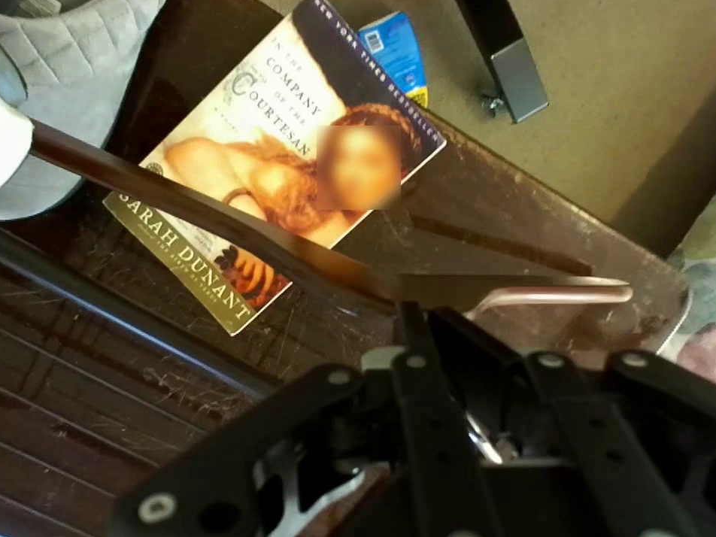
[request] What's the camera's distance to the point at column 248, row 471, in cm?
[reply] 9cm
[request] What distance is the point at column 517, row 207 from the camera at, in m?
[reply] 0.43m
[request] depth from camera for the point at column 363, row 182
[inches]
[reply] 15in
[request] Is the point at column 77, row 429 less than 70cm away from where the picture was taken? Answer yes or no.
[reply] yes
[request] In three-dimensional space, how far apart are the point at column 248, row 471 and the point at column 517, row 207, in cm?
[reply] 37cm
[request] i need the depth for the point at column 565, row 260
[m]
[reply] 0.44m
